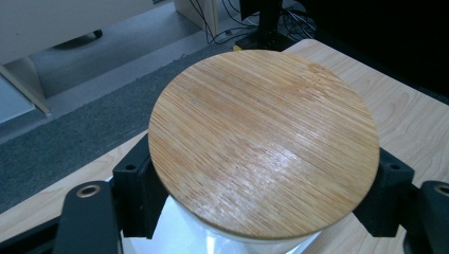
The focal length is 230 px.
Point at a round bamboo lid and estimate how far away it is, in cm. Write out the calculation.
Position in the image: (264, 140)
Opposite edges: (150, 144), (378, 144)
Size in the image = 378 - 150 = 228 px
True size ≈ 6.8 cm
Depth = focal length × true size / size in the image = 230 × 6.8 / 228 = 6.9 cm
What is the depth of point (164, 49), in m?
1.584
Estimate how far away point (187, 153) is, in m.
0.067
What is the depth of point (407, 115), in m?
0.386
